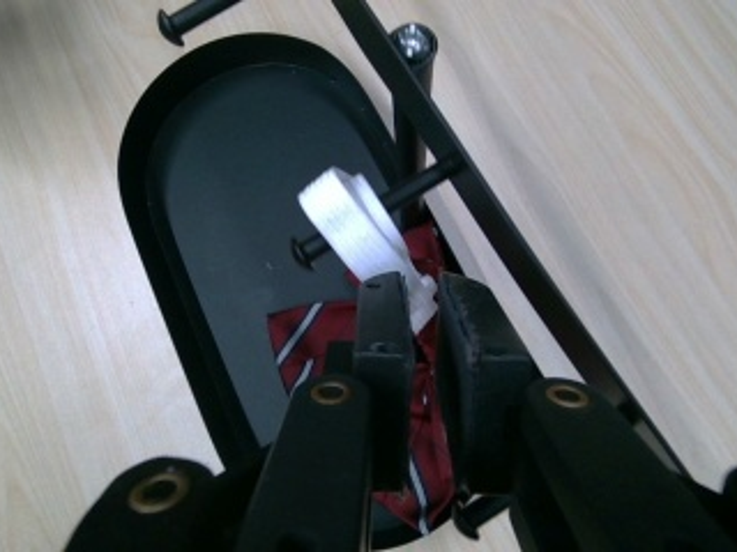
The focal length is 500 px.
Input: Between the white strap located at (355, 226) and the point at (636, 79), how far is it? Roughly is fine.
Output: About 11 inches
Input: From the camera, how far is the white strap located at (355, 226)? Roughly is fine.
Output: About 4 inches
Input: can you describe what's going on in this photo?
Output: a black gripper is reaching over a black stand with a rounded tray at its base, set on a light wood-look surface. a white strip of fabric is looped over one of the stand's pegs, with its end by the gripper's jaws. a dark red striped piece of fabric, maybe a necktie, lies in the tray below.
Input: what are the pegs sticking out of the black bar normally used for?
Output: they're normally used for hanging things on.
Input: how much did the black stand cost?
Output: can't tell from the photo
Input: Estimate the true distance between the point at (641, 265) and the point at (583, 157). Roughly is fine.
Output: About 3 inches
Input: What's the camera depth reading for the point at (293, 113)? Roughly is fine.
Output: About 12 inches
